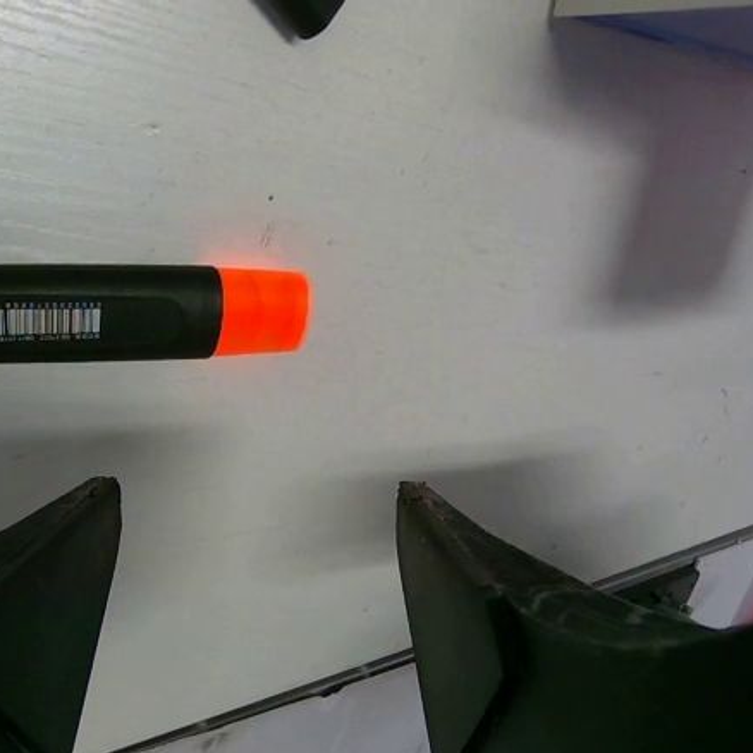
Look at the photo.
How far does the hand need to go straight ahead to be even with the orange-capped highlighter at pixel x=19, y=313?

4.3 centimetres

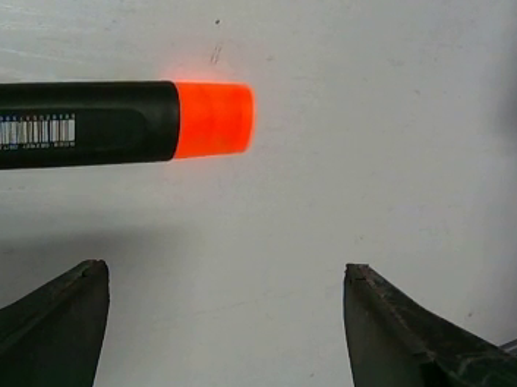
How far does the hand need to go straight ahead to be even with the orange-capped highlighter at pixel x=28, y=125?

4.2 centimetres

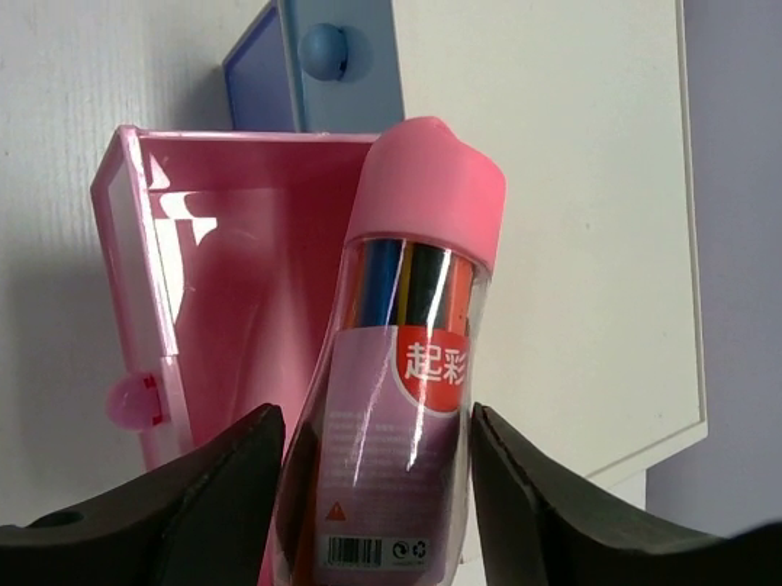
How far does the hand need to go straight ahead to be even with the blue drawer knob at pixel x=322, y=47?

13.3 centimetres

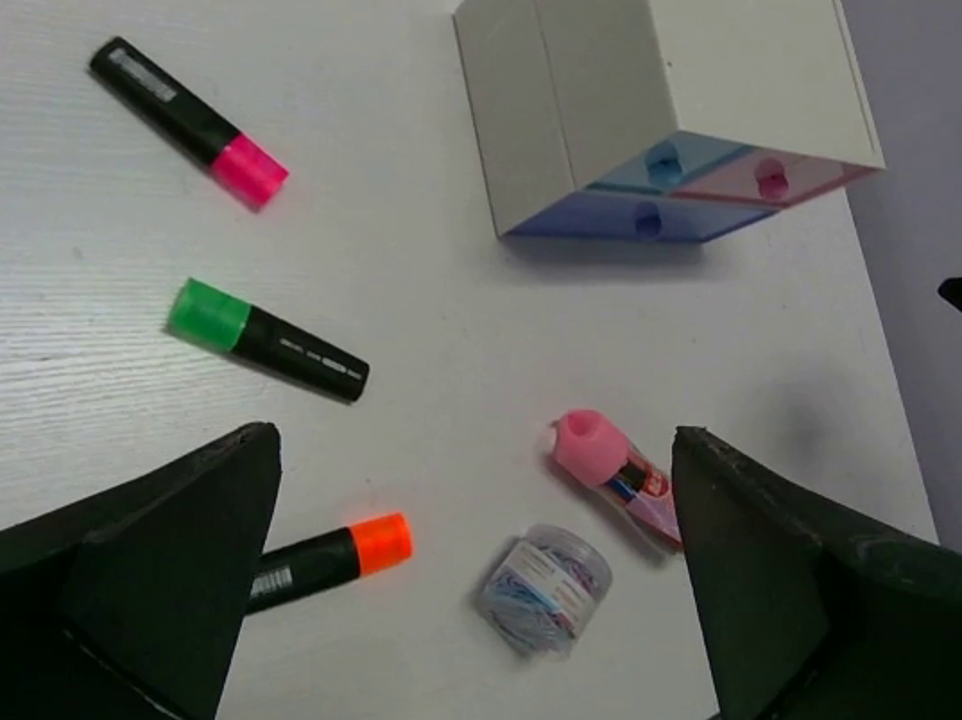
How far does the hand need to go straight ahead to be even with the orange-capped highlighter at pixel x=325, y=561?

6.3 centimetres

